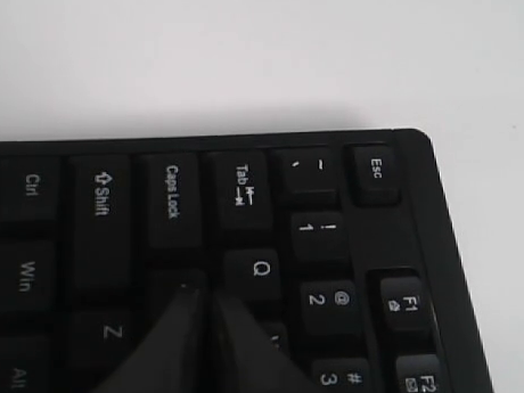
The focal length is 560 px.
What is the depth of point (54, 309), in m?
0.138
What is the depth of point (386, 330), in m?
0.139
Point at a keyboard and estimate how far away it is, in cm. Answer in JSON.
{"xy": [66, 243], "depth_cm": 14.5}
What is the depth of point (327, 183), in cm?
15.4
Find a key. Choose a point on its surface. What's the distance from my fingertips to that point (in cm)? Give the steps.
Where the fingertips would meet: at (206, 357), depth ≈ 12.0 cm
Key: at (101, 178), depth ≈ 15.2 cm
Ahead = object depth − fingertip depth = 15.2 − 12.0 = 3.2 cm
Right of the fingertips ≈ -2.8 cm
Down from the fingertips ≈ -4.0 cm
Distance = √(ahead² + right² + down²) = √(3.2² + (-2.8)² + (-4.0)²) = 5.8 cm
